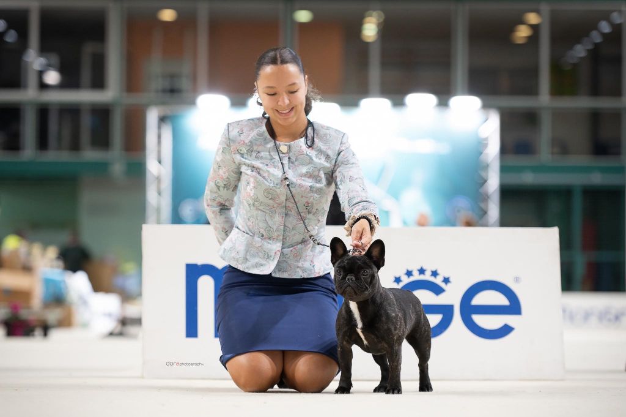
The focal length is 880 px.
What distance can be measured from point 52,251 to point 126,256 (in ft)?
9.53

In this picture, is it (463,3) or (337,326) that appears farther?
(463,3)

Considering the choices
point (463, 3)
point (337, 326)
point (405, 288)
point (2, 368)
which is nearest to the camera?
point (337, 326)

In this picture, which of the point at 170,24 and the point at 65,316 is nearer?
the point at 65,316

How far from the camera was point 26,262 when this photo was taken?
14.1 meters

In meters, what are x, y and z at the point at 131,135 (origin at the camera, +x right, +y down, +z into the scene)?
(-3.71, -1.49, 17.97)

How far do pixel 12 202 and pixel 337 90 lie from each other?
8.06 meters

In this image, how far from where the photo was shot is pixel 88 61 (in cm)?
1828

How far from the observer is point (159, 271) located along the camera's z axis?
529 cm

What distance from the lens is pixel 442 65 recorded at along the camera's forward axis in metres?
18.2

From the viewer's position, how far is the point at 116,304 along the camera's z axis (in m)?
13.7

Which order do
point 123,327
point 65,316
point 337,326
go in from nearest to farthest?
point 337,326 → point 123,327 → point 65,316

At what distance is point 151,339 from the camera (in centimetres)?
522

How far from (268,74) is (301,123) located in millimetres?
291

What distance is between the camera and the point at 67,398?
11.8 ft

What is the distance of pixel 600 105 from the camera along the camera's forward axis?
17484 millimetres

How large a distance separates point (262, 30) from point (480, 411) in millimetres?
14974

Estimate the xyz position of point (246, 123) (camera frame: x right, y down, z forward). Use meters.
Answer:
(-0.31, -0.40, 4.10)

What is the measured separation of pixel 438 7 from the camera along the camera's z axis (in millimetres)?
17391

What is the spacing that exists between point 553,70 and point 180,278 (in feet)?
48.6

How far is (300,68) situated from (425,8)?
14074mm

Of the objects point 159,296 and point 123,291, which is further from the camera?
point 123,291

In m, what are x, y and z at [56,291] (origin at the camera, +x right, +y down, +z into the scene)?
(-4.12, 1.33, 14.13)
